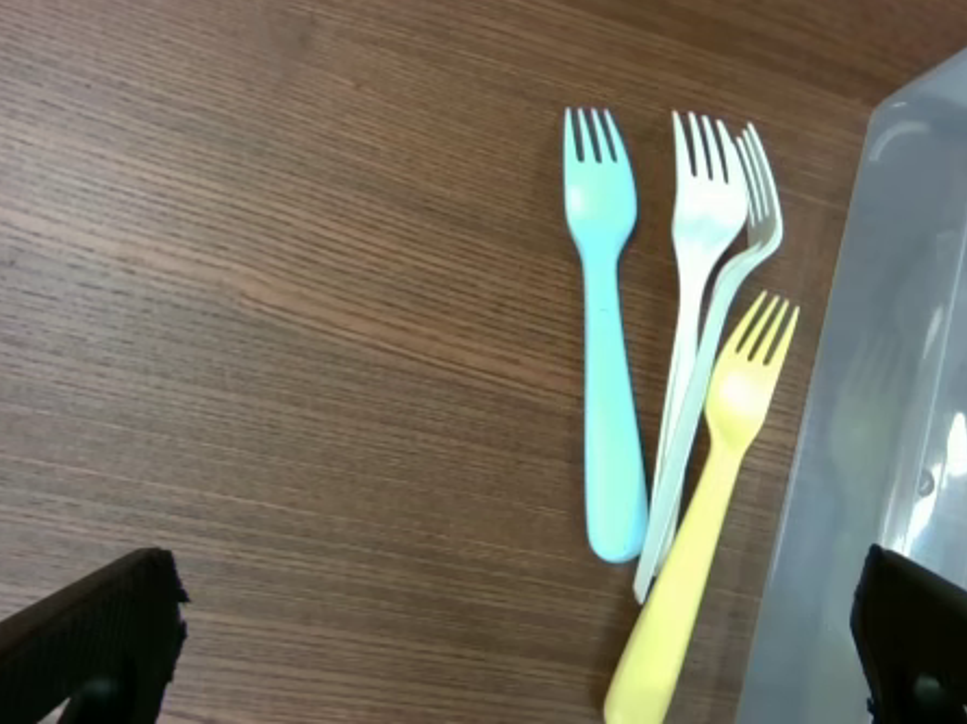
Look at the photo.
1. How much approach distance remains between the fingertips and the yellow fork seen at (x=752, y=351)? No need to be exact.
6 inches
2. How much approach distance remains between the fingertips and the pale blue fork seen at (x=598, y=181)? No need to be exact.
7 inches
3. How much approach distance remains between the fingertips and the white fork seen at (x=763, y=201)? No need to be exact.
7 inches
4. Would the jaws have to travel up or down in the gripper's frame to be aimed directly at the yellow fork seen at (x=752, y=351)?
down
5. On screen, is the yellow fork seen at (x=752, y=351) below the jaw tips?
no
